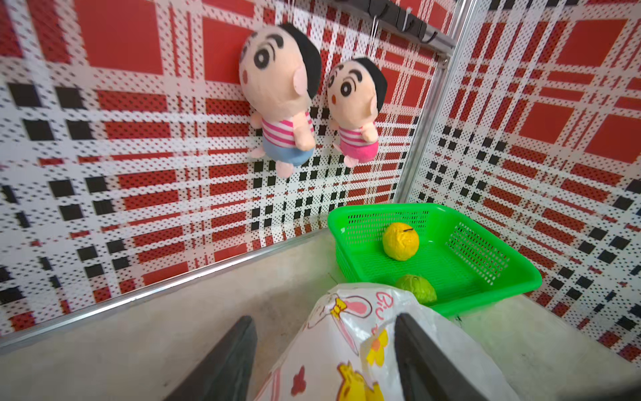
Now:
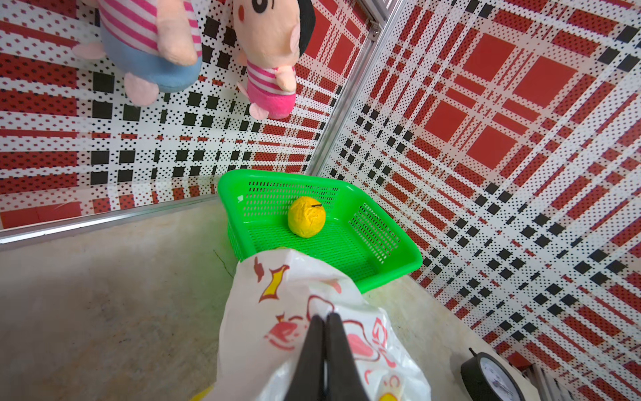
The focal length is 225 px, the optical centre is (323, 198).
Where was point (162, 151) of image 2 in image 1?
[287, 202]
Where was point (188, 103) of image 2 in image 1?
[301, 165]
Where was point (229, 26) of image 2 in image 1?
[324, 107]
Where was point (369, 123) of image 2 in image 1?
[452, 143]
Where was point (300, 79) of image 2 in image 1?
[379, 123]
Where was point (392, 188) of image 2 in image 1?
[492, 203]
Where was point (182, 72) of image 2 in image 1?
[307, 153]
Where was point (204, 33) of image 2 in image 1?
[309, 117]
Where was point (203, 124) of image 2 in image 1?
[311, 177]
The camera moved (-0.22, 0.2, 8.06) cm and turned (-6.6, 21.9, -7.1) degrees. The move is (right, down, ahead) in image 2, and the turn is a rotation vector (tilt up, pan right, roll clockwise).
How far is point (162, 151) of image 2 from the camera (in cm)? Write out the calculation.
Same point in image 1: (287, 202)
Lens distortion: small
With the camera's turn undone = (287, 202) rotated by (6.6, -21.9, 7.1) degrees = (189, 163)
Parallax in x = 189 − 162 = 27 px
Pixels from centre = 189 − 323 = -134 px
Depth = (focal length × move right − pixels from centre × move ahead) / parallax = (225 × (-0.22) − (-134) × 8.06) / 27 = (-49.5 − (-1080.04)) / 27 = 1030.54 / 27 = 38.2 cm
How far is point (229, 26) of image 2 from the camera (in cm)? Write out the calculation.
Same point in image 1: (324, 107)
Lens distortion: small, but non-square pixels can throw off triangulation
Depth by eye ≈ 33.2 cm
